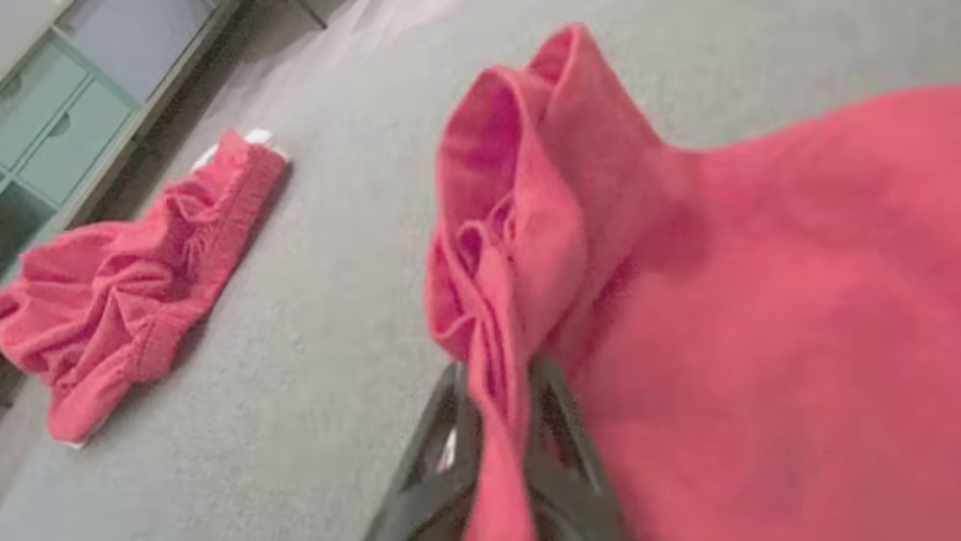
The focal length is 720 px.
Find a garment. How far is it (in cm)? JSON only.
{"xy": [89, 321], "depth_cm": 37.4}
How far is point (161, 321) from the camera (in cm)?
35.7
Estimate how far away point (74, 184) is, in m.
2.043
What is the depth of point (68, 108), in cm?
205.6
